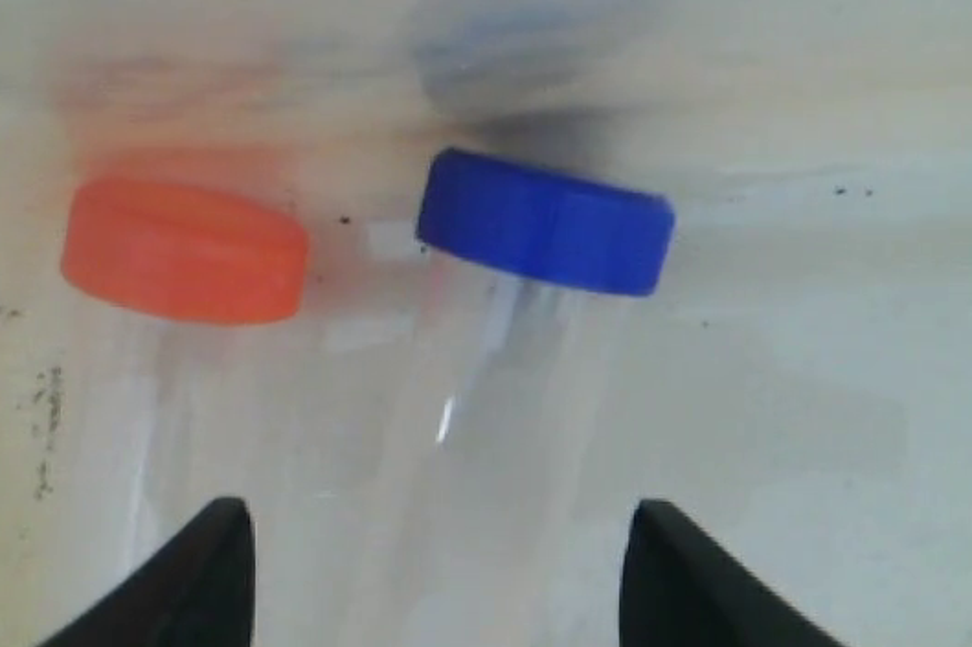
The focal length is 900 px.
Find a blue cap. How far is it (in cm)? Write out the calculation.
Position in the image: (513, 217)
Edge pixels: (425, 198), (665, 253)
Size in pixels = sqrt((665 - 425)^2 + (253 - 198)^2) = 246 px
Actual size: about 3.2 cm
Depth = focal length * actual size / size in pixels = 900 * 3.2 / 246 = 11.7 cm
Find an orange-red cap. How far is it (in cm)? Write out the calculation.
Position in the image: (153, 249)
Edge pixels: (66, 234), (303, 273)
Size in pixels = sqrt((303 - 66)^2 + (273 - 234)^2) = 240 px
Actual size: about 3.3 cm
Depth = focal length * actual size / size in pixels = 900 * 3.3 / 240 = 12.4 cm
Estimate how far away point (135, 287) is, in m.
0.121
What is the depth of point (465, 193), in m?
0.115
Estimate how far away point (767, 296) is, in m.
0.134
